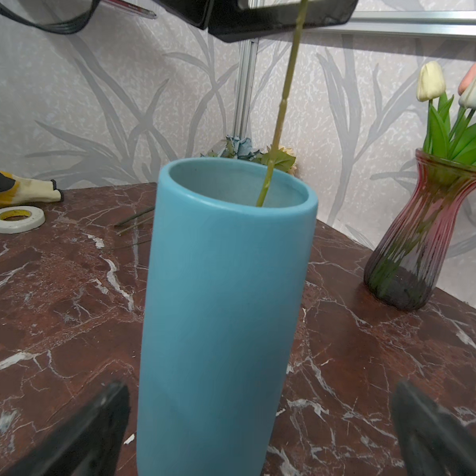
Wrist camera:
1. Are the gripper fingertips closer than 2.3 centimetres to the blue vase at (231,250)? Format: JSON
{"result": false}
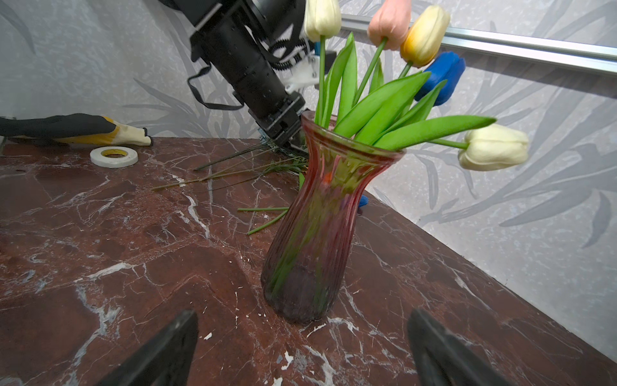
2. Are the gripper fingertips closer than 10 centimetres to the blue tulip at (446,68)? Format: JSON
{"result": false}
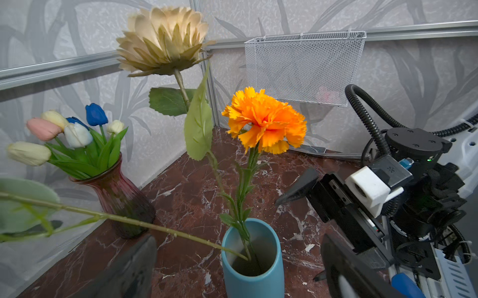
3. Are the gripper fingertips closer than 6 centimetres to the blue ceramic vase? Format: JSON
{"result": false}
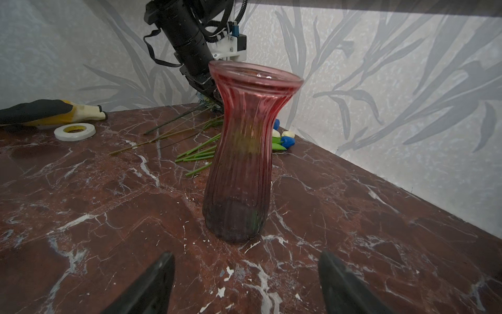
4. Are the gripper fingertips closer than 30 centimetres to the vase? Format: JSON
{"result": true}
